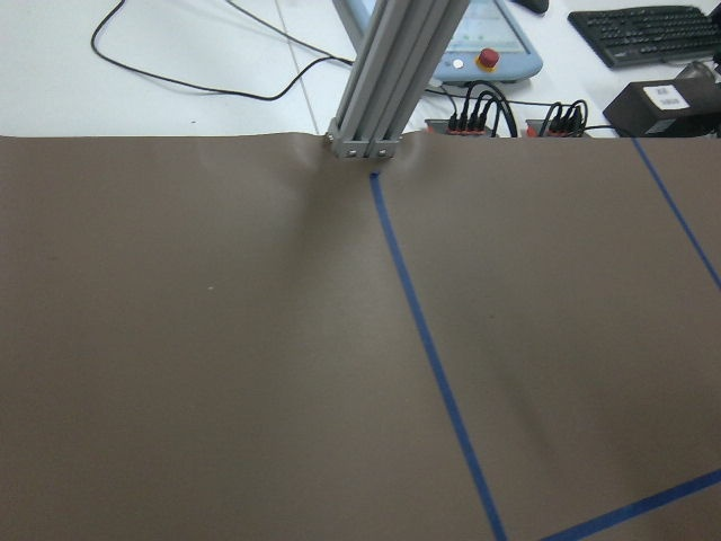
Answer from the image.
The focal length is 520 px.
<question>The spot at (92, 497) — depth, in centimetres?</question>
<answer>Looks like 32.7cm.</answer>
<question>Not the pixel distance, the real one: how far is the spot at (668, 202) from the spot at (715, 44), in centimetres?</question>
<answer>Around 71.7cm, point to point.</answer>
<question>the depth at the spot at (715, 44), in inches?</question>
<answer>Roughly 43.8in.</answer>
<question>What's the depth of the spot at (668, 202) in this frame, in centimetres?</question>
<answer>I'd say 65.2cm.</answer>
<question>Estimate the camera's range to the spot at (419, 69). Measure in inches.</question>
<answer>17.3in.</answer>
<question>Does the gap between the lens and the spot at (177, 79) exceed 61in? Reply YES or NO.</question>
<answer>NO</answer>
